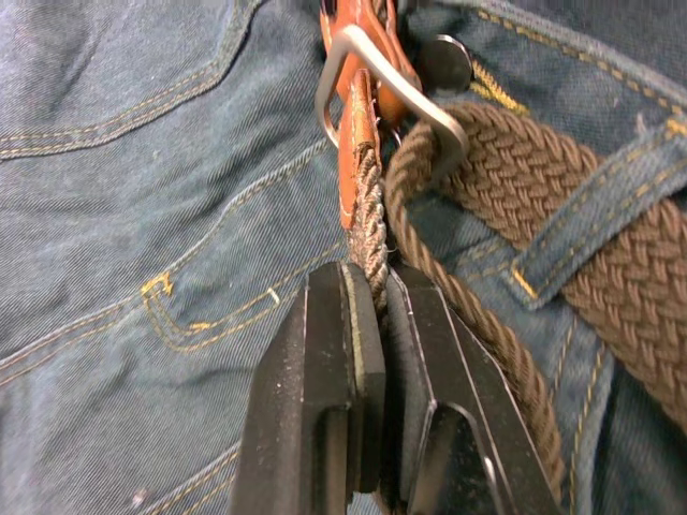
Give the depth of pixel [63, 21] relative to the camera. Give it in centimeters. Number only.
21.1
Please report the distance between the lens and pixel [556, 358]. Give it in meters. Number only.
0.095
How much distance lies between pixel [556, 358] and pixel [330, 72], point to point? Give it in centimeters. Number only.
8.7
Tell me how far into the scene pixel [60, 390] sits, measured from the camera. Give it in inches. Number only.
6.7
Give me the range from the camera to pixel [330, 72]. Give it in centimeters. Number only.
10.6
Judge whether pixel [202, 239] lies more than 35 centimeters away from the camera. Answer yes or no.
No.
